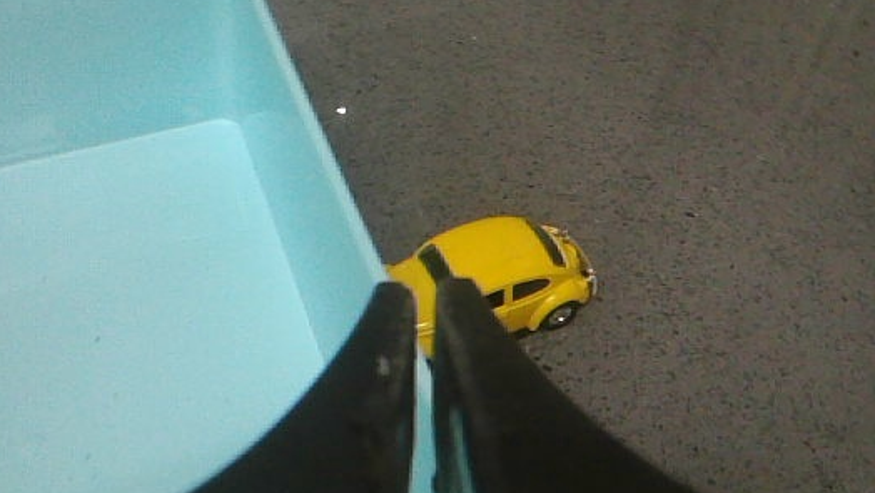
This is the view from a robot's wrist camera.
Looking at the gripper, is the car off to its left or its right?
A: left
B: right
B
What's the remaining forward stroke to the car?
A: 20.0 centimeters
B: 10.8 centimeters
A
